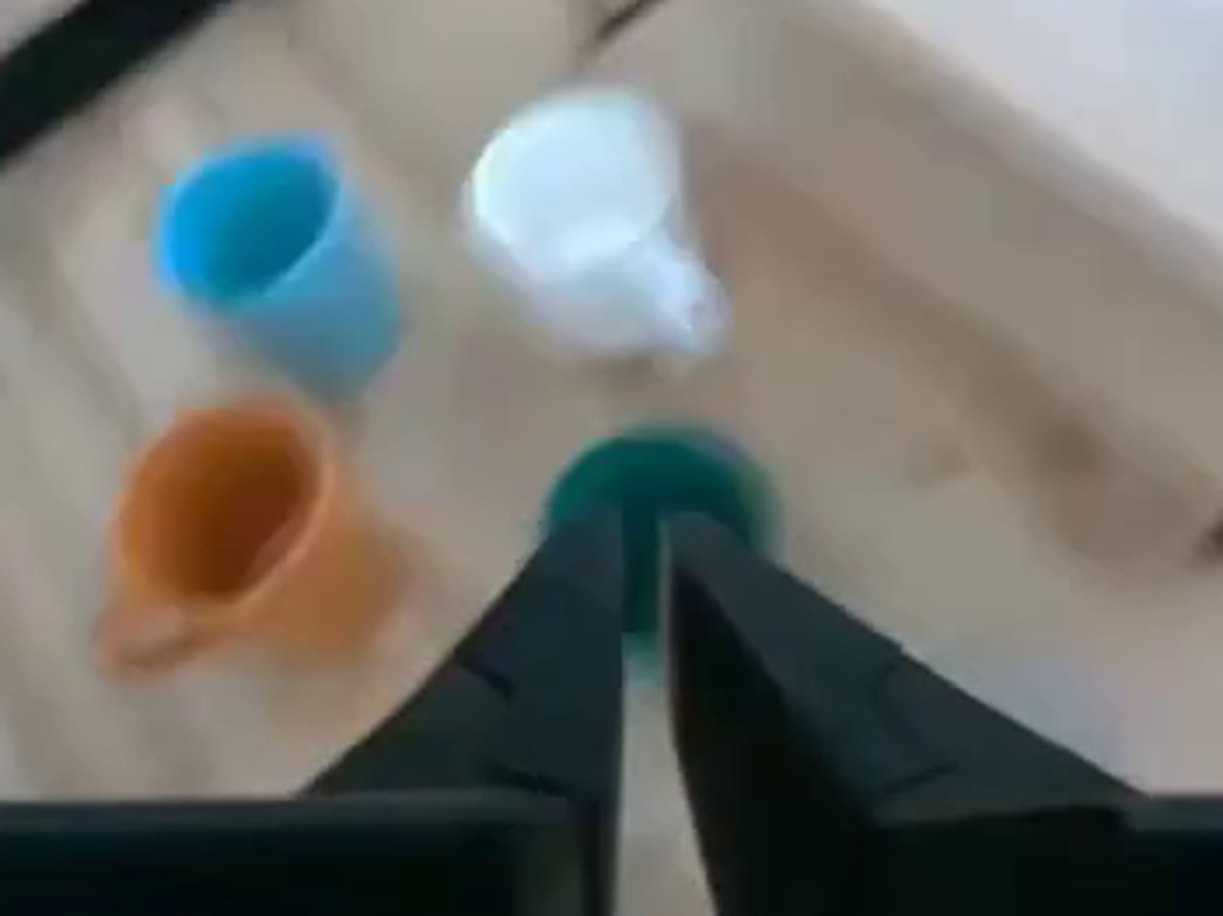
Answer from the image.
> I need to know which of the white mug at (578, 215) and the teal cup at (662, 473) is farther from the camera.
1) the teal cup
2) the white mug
2
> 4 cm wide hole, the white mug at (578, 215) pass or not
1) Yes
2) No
2
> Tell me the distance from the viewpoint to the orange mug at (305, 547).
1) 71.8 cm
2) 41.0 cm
2
